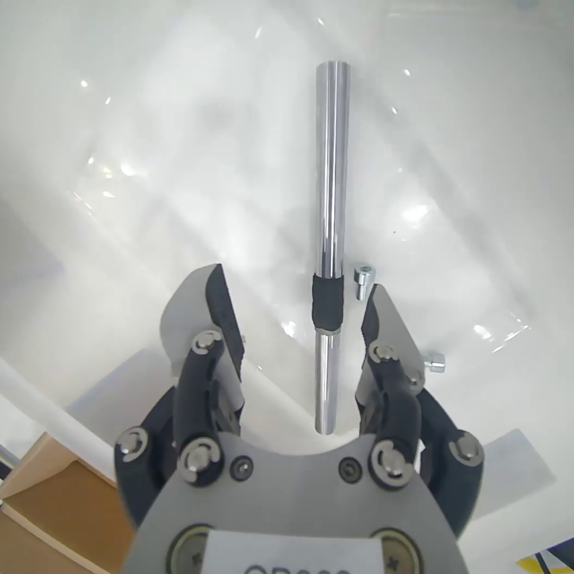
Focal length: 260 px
Operator: Let's figure out how wide the metal rod at 331,179 is.
A: 0.6 inches B: 1.3 inches
Robot: A
Operator: What's the overall length of the metal rod at 331,179?
A: 1.0 inches B: 4.2 inches C: 2.0 inches D: 8.7 inches
Robot: D
